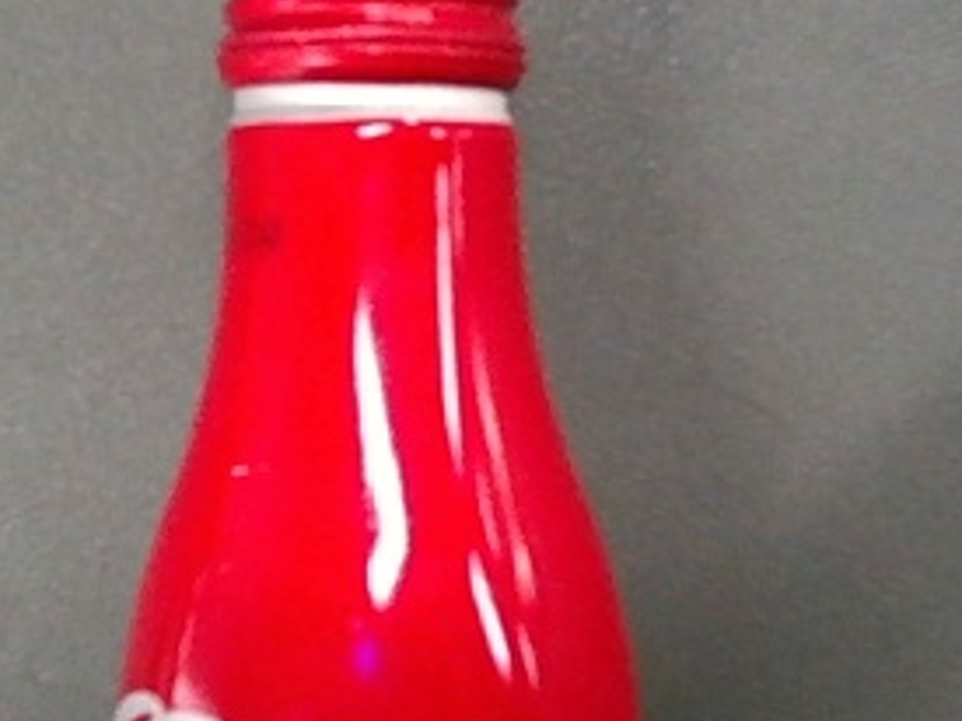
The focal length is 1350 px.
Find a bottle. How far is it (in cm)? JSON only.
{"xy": [379, 701], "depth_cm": 10.4}
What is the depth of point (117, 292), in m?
0.15
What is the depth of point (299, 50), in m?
0.11
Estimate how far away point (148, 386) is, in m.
0.15
